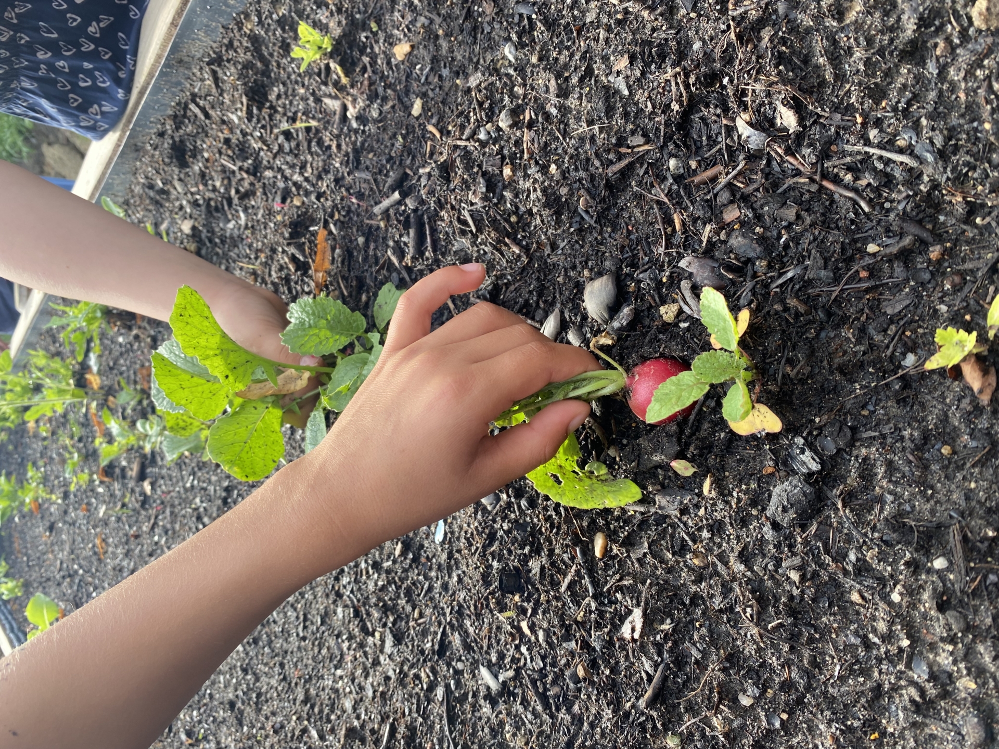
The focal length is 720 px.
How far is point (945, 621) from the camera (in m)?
0.275
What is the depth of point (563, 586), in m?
0.351
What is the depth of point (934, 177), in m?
0.274
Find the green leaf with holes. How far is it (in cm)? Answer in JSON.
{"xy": [581, 481], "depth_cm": 31.1}
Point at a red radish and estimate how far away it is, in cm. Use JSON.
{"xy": [650, 383], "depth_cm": 30.0}
